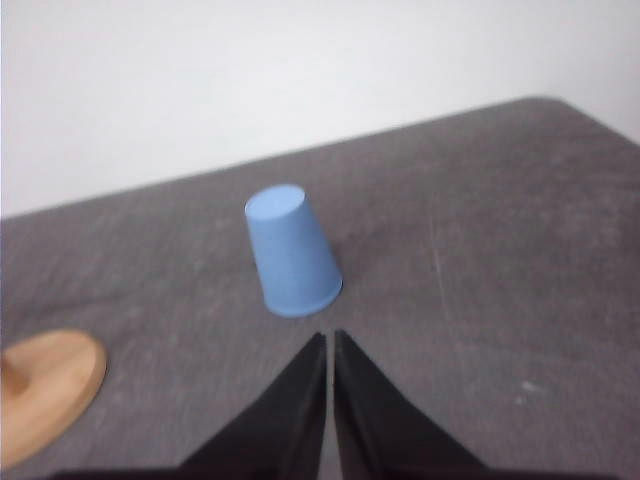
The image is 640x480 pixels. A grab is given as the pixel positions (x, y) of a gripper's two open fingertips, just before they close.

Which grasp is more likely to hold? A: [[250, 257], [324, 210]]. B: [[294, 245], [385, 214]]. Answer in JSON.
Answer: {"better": "A", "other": "finger_hits_object"}

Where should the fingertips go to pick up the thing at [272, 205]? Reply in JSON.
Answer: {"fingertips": [[240, 247], [329, 219]]}

